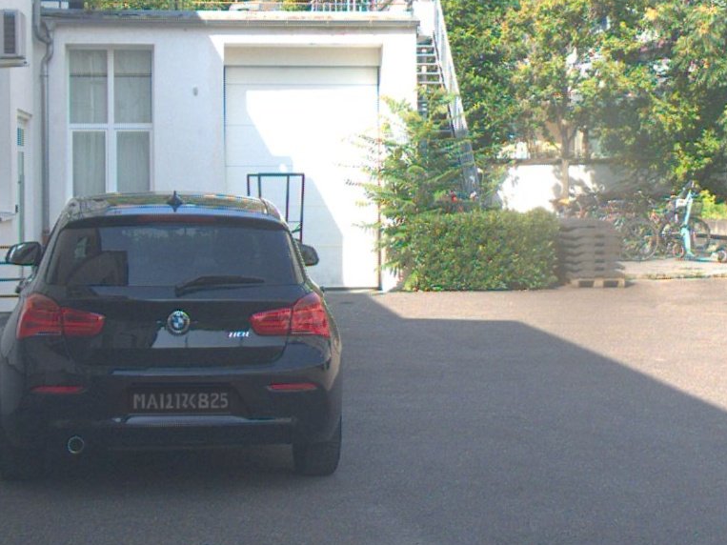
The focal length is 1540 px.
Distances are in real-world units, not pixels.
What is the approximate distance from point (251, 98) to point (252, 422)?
16.9 m

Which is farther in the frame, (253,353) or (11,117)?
(11,117)

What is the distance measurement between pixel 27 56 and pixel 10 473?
14485mm

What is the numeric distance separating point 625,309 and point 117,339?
12.0 meters

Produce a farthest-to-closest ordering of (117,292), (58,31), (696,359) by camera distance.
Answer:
(58,31) → (696,359) → (117,292)

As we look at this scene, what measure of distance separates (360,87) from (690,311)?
303 inches

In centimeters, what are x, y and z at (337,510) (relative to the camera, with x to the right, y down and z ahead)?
(-12, 110, 755)

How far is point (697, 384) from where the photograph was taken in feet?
38.2

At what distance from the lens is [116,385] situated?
24.3 ft

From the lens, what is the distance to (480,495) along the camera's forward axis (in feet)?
25.3

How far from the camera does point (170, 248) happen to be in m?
7.83

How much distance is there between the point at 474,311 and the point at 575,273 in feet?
15.6

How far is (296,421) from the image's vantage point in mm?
7552

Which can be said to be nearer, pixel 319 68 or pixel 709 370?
pixel 709 370

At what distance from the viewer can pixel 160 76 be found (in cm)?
2319

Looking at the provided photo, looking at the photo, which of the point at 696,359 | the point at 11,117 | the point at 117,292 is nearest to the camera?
the point at 117,292

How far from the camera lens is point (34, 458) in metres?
7.80

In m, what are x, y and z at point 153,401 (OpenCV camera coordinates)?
(-0.99, 0.58, 7.39)

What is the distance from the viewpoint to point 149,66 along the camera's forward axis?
2381 centimetres

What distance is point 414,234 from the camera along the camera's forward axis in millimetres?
22274

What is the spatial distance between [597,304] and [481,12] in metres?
16.4

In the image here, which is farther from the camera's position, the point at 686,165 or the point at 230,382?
the point at 686,165

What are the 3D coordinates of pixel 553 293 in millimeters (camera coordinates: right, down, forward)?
(2593, 281, 20956)
